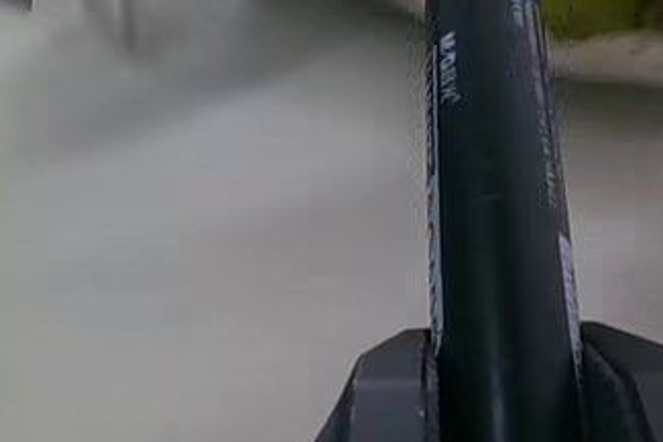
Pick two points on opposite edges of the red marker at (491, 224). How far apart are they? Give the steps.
True size ≈ 1.7 cm
Edges: (433, 229), (566, 219)
Apparent size = sqrt((566 - 433)^2 + (229 - 219)^2) = 133 px
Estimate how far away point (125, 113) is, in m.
0.226
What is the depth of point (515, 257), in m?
0.094
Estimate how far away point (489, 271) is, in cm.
9.3
